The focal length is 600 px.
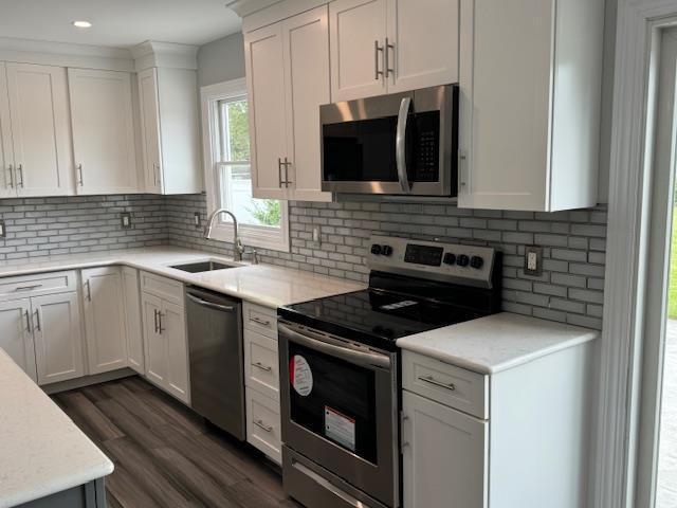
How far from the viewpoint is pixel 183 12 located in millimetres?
3512

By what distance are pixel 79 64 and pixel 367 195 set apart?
2.90 meters

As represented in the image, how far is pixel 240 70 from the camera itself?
407cm

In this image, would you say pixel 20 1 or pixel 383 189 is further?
pixel 20 1

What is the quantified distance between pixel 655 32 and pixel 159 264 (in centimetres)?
323

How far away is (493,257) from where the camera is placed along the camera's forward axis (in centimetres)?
245

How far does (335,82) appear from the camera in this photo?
2.79 meters

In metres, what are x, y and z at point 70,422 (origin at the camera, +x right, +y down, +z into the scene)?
(-0.69, 0.44, 1.56)

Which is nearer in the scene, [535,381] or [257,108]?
[535,381]

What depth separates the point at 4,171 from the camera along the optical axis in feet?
13.8

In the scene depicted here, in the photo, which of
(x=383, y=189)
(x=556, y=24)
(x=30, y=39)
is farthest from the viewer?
(x=30, y=39)

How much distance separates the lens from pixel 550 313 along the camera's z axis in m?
2.33

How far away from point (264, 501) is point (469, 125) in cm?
194

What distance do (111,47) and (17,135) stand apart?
3.09 feet

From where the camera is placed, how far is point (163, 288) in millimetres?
3857

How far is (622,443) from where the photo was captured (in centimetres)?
220

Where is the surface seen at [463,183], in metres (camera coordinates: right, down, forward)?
(0.47, -0.26, 2.24)

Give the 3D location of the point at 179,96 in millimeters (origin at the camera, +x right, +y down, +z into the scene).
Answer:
(-1196, -1180, 4523)

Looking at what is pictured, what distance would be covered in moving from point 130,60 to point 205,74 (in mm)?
662

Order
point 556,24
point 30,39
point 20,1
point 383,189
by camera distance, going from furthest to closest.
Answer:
1. point 30,39
2. point 20,1
3. point 383,189
4. point 556,24

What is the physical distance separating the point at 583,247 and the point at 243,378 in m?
1.81

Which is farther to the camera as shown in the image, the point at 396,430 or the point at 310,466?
the point at 310,466

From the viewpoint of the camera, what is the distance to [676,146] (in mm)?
2035
